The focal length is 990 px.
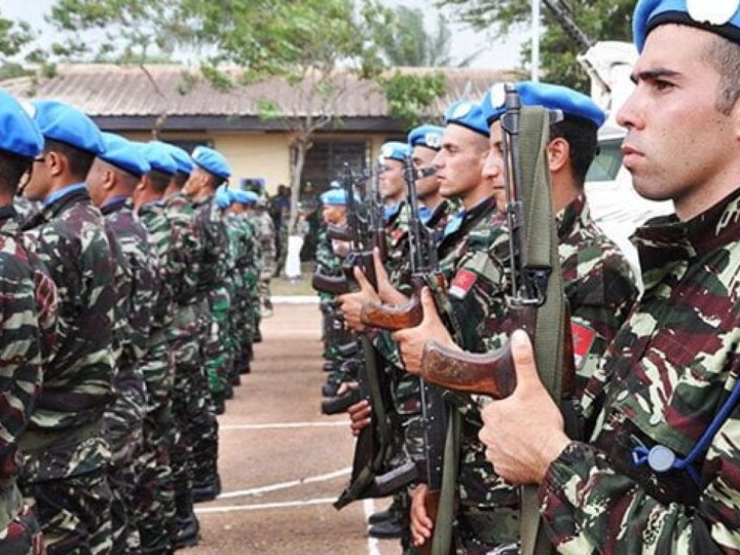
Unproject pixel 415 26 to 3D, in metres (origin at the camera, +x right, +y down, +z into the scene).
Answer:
(1.83, -10.06, 39.49)

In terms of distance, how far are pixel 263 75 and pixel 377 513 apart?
18.0 metres

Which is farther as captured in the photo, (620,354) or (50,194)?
(50,194)

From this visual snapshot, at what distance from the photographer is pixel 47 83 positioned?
26416 mm

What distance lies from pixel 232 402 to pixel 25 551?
23.5 ft

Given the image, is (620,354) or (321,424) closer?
(620,354)

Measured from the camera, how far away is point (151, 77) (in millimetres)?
25487

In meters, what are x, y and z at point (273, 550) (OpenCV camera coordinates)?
(-0.53, 1.49, 5.42)

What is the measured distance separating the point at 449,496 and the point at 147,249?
2.36 meters

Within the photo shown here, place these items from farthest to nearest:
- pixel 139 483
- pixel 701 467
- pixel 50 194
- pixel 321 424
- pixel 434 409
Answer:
1. pixel 321 424
2. pixel 139 483
3. pixel 50 194
4. pixel 434 409
5. pixel 701 467

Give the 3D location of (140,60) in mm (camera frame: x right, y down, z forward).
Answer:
(-5817, -5508, 25212)

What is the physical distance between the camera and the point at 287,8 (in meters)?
21.4

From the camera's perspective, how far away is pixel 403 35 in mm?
22925

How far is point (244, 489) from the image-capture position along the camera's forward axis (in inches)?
264

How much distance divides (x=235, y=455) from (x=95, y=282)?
434cm

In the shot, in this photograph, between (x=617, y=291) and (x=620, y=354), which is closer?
(x=620, y=354)

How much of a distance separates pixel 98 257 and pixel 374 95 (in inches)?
850

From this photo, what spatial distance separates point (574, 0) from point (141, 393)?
16.4 metres

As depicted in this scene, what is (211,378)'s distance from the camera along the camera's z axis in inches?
334

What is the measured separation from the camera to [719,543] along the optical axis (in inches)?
55.5

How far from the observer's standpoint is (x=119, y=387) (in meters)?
4.26

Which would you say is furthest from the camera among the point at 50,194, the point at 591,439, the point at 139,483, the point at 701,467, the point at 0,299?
the point at 139,483

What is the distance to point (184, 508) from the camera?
575 centimetres
